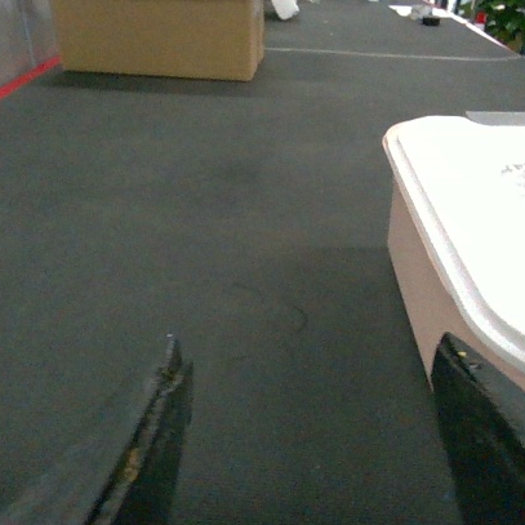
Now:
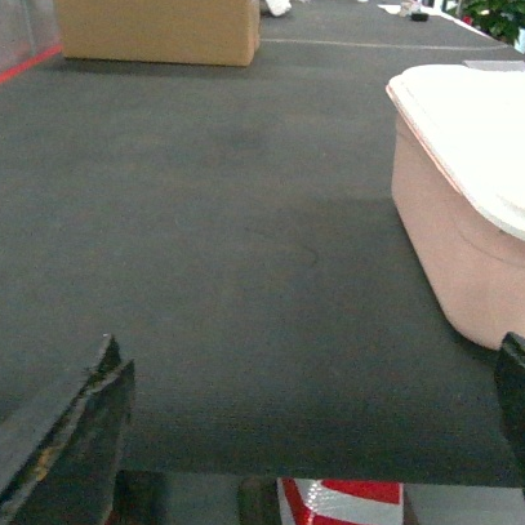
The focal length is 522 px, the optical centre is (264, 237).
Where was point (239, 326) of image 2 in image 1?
[218, 406]
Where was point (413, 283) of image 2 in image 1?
[404, 353]
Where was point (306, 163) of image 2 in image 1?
[302, 200]
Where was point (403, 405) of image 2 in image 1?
[385, 506]
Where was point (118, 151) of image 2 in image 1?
[109, 185]
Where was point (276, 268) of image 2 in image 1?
[262, 333]
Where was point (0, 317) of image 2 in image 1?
out of view
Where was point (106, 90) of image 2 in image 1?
[103, 110]
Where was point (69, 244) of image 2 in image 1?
[50, 300]
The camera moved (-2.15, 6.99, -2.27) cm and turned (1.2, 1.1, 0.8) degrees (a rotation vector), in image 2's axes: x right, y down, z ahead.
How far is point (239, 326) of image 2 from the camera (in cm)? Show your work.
Same point in image 1: (218, 406)
Lens distortion: small
Corrected for the turn = (218, 406) rotated by (-1.2, -1.1, -0.8) degrees = (210, 419)
Disparity in y = 419 - 326 = 93 px
Pixels from centre = 419 - 237 = 182 px
Depth = (focal length · move down - pixels from centre · move ahead) / disparity = (522 · 6.99 - 182 · (-2.27)) / 93 = (3648.78 - (-413.14)) / 93 = 4061.92 / 93 = 43.7 cm
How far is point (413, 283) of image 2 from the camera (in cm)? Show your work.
Same point in image 1: (404, 353)
Lens distortion: small
Corrected for the turn = (404, 353) rotated by (-1.2, -1.1, -0.8) degrees = (396, 362)
Disparity in y = 362 - 283 = 79 px
Pixels from centre = 362 - 237 = 125 px
Depth = (focal length · move down - pixels from centre · move ahead) / disparity = (522 · 6.99 - 125 · (-2.27)) / 79 = (3648.78 - (-283.75)) / 79 = 3932.53 / 79 = 49.8 cm
